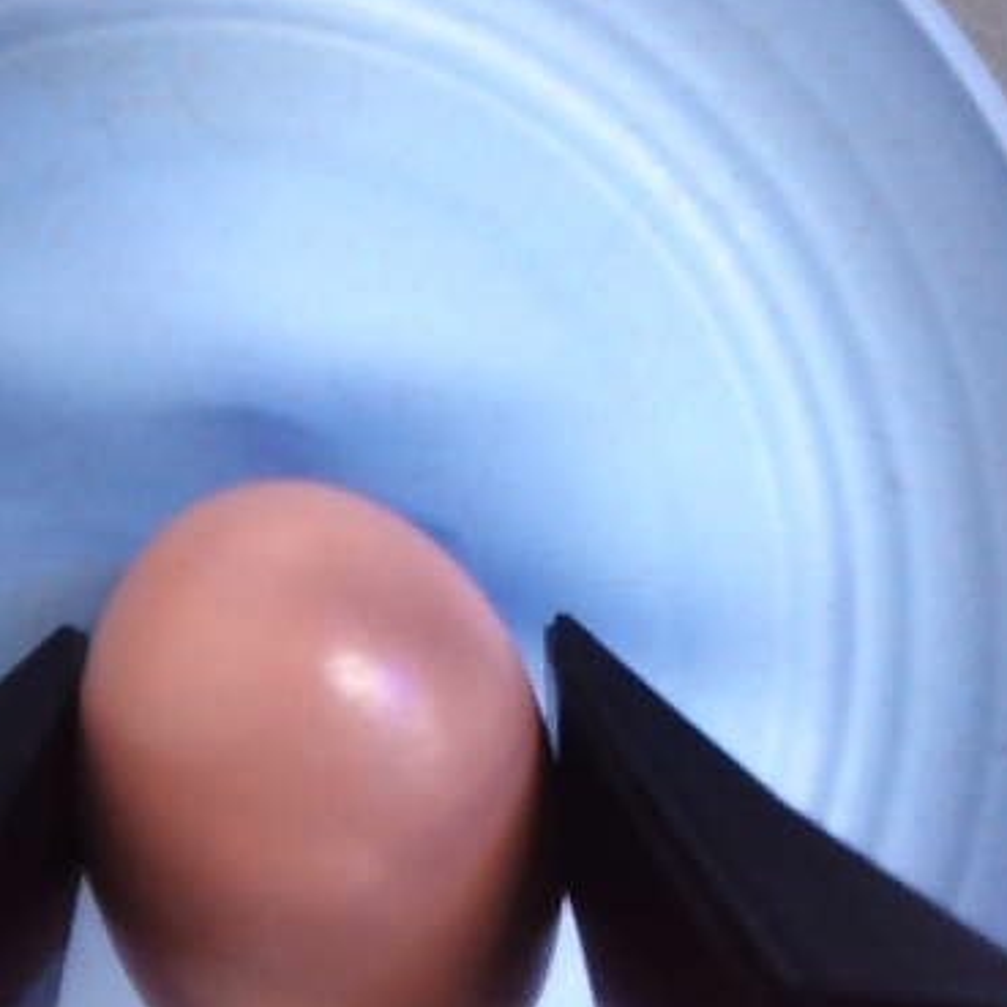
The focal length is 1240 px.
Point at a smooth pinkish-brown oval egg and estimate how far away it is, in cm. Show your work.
Location: (317, 738)
Edge pixels: (85, 746), (544, 746)
Apparent size = 544 - 85 = 459 px
Physical size ≈ 3.9 cm
Depth = focal length · physical size / apparent size = 1240 · 3.9 / 459 = 10.5 cm
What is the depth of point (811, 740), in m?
0.164
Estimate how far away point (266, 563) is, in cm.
10.4
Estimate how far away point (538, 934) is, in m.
0.102
